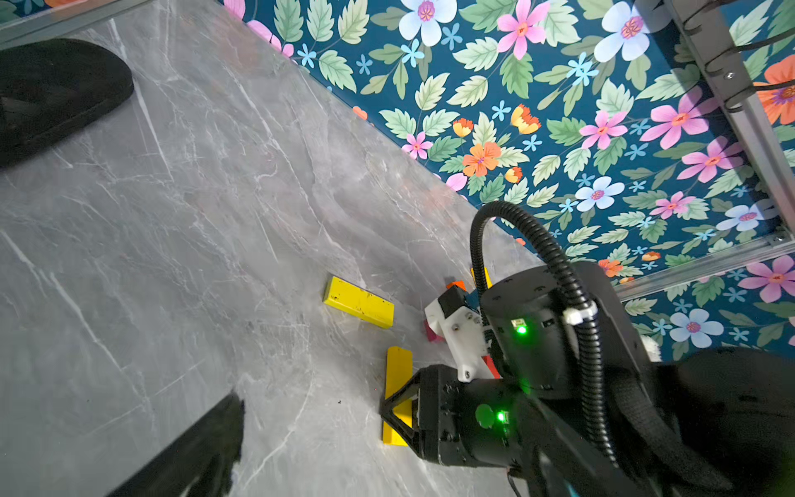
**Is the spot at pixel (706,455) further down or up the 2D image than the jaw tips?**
Down

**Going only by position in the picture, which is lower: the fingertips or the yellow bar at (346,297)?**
The fingertips

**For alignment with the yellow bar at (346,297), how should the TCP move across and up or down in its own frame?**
Left: 4 centimeters and down: 10 centimeters

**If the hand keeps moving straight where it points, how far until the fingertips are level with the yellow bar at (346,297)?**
Approx. 20 centimeters

